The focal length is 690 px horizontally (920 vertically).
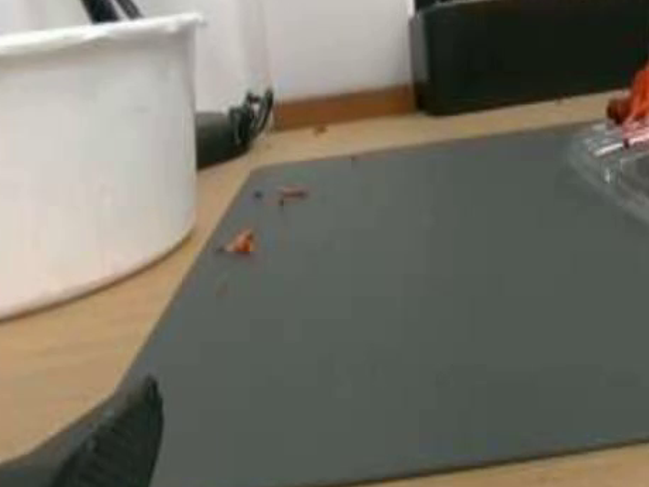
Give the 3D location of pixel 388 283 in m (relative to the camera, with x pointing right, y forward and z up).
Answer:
(0.027, 0.290, -0.013)

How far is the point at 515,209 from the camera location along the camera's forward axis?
352 millimetres

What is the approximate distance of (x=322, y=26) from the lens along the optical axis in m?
0.733

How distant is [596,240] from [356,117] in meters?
0.465

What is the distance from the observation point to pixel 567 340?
0.707 ft

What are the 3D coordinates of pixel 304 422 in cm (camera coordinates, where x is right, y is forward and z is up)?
(-0.6, 20.0, -4.0)

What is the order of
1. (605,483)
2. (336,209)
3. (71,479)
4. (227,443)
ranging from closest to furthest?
(71,479) → (605,483) → (227,443) → (336,209)

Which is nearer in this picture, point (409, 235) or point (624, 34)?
point (409, 235)

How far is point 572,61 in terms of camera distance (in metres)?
0.665

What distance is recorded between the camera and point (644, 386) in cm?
18.4

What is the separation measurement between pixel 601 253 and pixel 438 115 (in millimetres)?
405

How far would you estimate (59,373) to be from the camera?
0.883ft

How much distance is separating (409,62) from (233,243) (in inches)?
16.44

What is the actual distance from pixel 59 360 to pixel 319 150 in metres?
0.348

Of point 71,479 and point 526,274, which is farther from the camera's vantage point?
point 526,274

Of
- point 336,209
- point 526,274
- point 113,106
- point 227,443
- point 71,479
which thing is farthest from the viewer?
point 336,209

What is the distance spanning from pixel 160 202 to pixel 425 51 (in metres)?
0.370

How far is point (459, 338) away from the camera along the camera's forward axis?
231 millimetres

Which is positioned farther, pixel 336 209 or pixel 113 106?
pixel 336 209

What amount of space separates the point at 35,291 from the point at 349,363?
0.172 metres

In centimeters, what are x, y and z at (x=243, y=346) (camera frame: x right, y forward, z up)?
(-3.0, 25.6, -2.9)

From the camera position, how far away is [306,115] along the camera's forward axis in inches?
29.05

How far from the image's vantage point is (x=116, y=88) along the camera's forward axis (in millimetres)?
325
